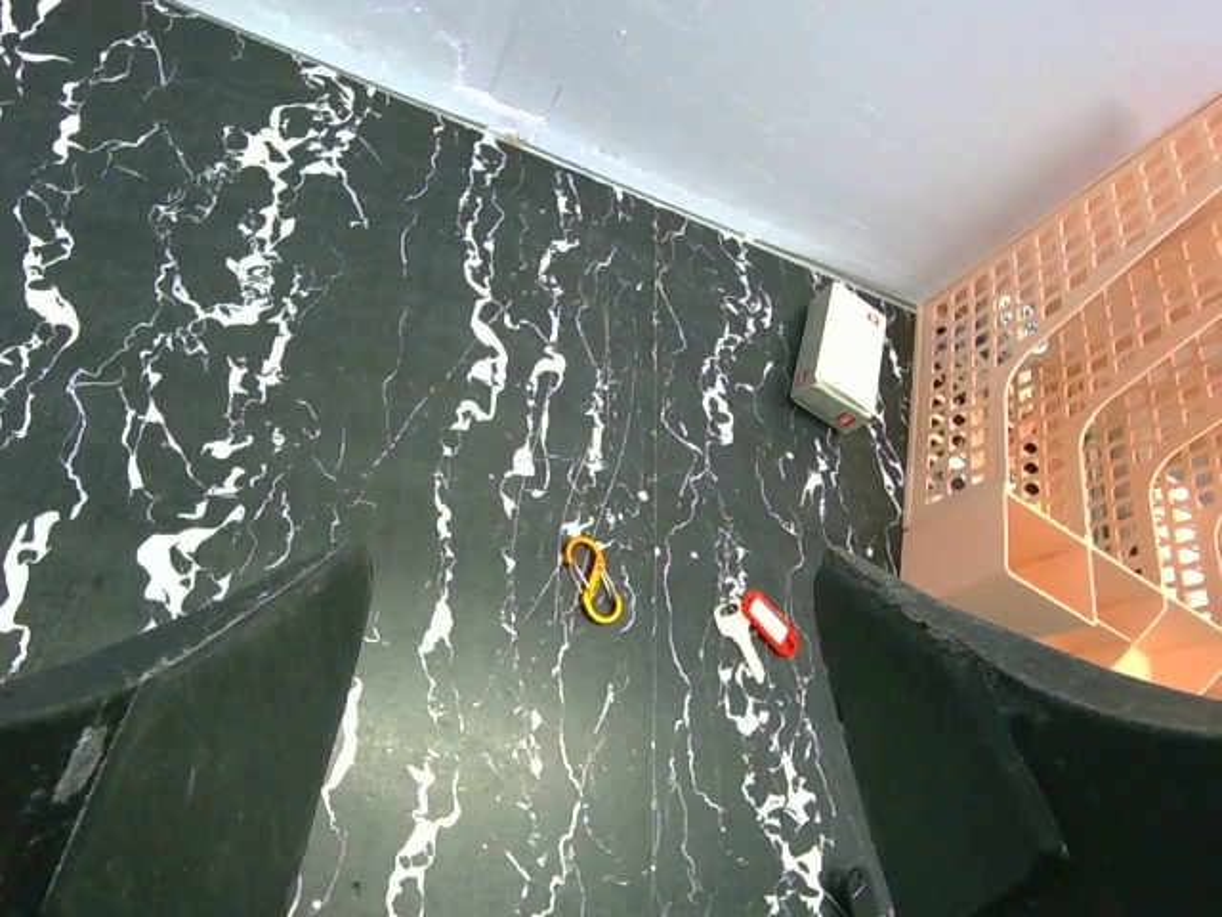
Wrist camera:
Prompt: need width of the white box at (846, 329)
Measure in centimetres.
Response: Maybe 6.5 cm.

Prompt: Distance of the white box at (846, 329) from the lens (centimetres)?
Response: Maybe 57.8 cm.

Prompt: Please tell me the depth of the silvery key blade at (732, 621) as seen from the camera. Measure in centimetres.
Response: Estimated at 46.0 cm.

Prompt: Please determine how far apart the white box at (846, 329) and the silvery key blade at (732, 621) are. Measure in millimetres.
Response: It's about 258 mm.

